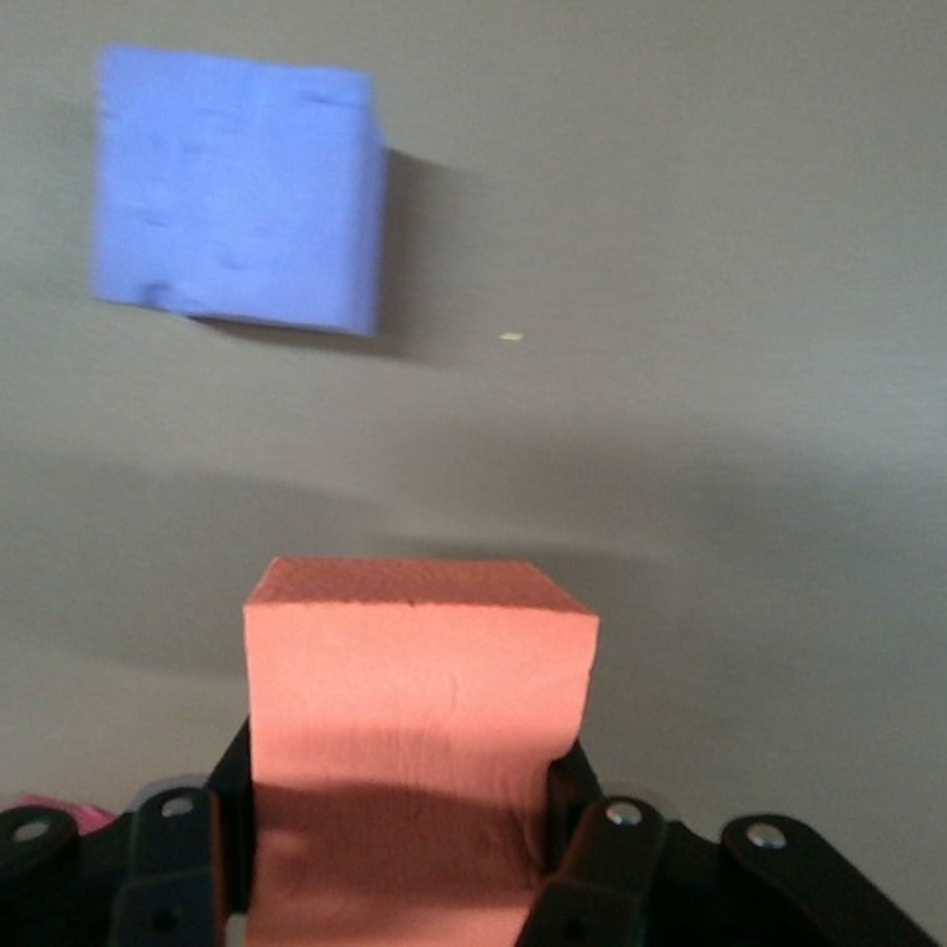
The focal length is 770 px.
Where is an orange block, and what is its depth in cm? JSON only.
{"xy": [417, 685], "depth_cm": 12.4}
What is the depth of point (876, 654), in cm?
25.9
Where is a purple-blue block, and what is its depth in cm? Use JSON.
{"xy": [241, 168], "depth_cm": 17.9}
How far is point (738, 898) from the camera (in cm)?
10.3
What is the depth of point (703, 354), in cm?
24.3
